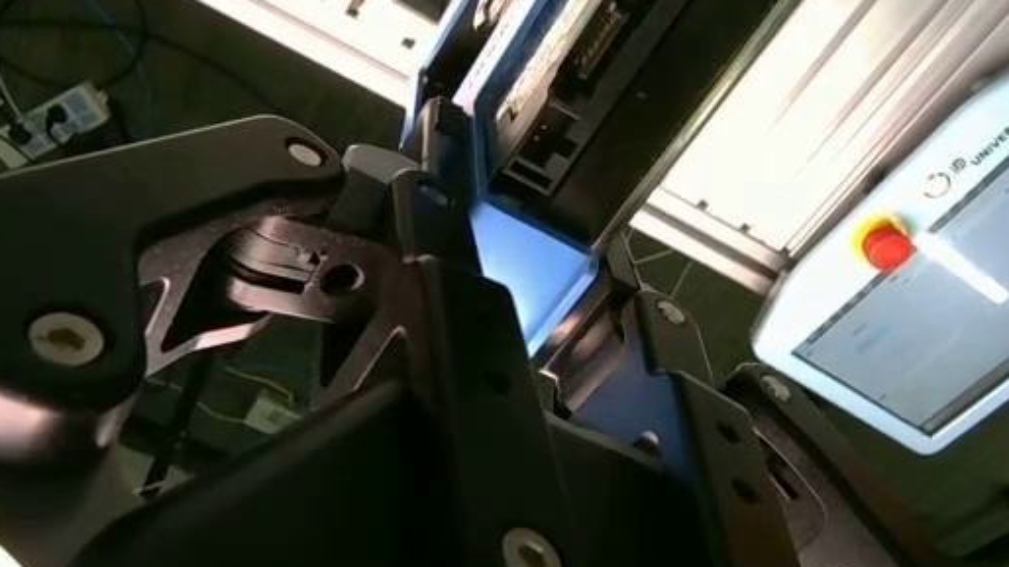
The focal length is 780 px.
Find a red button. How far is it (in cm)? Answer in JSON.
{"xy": [886, 246], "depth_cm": 51.4}
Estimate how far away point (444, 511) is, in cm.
7.0
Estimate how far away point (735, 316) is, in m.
1.642
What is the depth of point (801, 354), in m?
0.588
